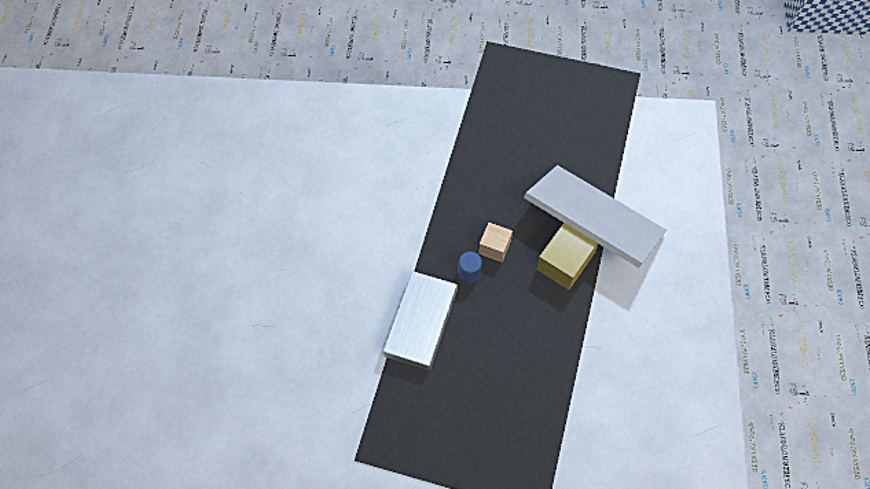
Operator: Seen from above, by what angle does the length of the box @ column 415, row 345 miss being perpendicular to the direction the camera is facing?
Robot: 72 deg.
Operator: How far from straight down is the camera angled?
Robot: 24 deg.
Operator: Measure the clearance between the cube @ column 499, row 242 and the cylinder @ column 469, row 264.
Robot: 1.4 centimetres.
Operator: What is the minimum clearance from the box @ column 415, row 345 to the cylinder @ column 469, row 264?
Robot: 1.3 centimetres.
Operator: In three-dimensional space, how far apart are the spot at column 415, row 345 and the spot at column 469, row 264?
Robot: 10.8 centimetres.
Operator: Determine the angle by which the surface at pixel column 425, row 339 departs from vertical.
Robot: 90 deg.
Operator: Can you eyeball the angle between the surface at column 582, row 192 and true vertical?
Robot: 60 deg.
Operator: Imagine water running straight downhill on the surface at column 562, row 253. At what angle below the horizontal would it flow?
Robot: 0 deg.
